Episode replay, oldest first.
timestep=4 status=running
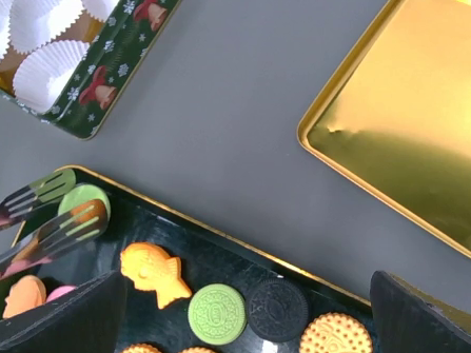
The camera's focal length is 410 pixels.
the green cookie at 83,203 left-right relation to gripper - left
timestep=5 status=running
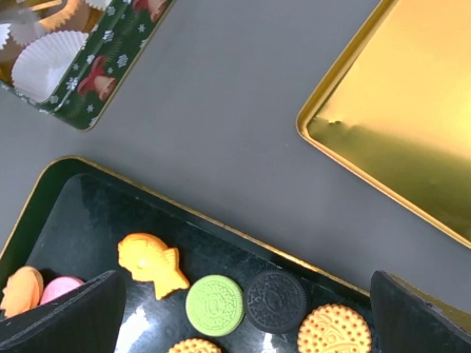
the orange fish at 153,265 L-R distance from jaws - left 7.3 cm
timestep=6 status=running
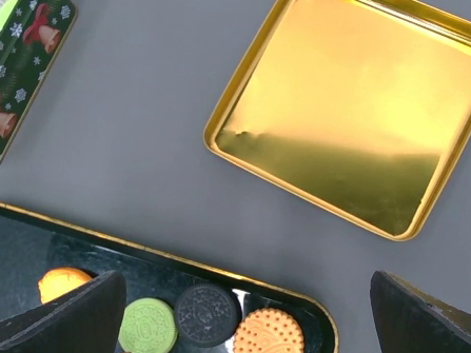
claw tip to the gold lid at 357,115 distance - 20.8 cm
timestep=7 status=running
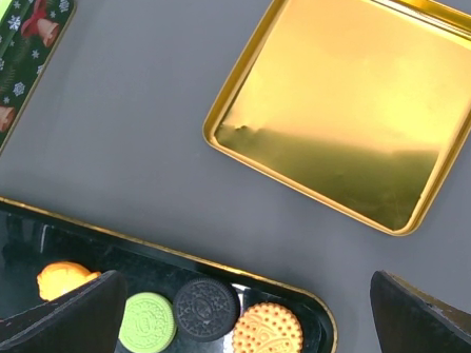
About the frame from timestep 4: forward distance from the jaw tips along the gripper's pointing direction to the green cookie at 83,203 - 14.6 cm
